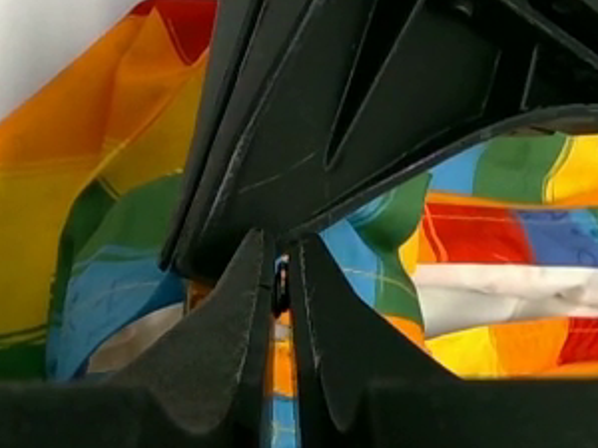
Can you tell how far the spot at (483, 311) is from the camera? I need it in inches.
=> About 15.3 inches
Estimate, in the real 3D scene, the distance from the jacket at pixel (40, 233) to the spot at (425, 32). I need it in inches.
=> About 6.6 inches
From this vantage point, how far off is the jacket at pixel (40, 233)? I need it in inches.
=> About 11.0 inches
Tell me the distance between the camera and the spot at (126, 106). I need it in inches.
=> About 11.6 inches
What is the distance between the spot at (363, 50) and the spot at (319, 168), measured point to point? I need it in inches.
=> About 1.1 inches
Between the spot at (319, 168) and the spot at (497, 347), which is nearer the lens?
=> The spot at (319, 168)
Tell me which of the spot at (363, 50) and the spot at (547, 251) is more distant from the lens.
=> The spot at (547, 251)
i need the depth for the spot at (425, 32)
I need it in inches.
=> About 6.7 inches
